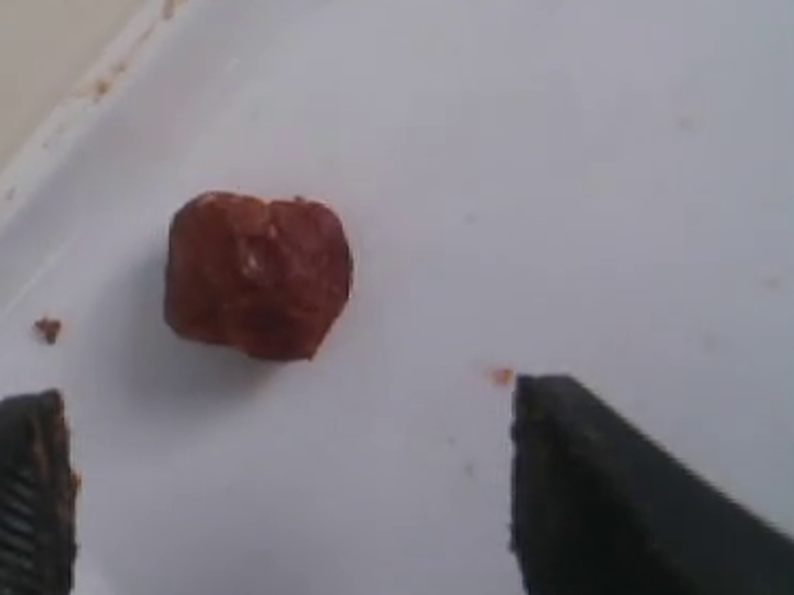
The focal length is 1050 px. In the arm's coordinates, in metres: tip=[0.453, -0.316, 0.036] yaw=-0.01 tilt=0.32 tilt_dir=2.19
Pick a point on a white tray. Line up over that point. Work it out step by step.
White tray: at (623, 116)
Spot straight below the gripper: (343, 341)
Error right in the picture ≈ 0.043 m
Error up in the picture ≈ 0.037 m
Picture right, in the arm's axes = (cos(yaw), sin(yaw)) = (cos(-0.01), sin(-0.01)) = (1.000, -0.010)
Picture up, in the arm's axes = (-sin(yaw), cos(yaw)) = (0.010, 1.000)
Move = error right · picture right + error up · picture up = 0.043 · (1.000, -0.010) + 0.037 · (0.010, 1.000) = (0.043, 0.037) m
New position = tip + move = (0.453, -0.316) + (0.043, 0.037) = (0.496, -0.279) m
Distance to move = √(0.043² + 0.037²) = 0.057 m
Lined up already (within 0.02 m)? 0.057 ≥ 0.02, so no
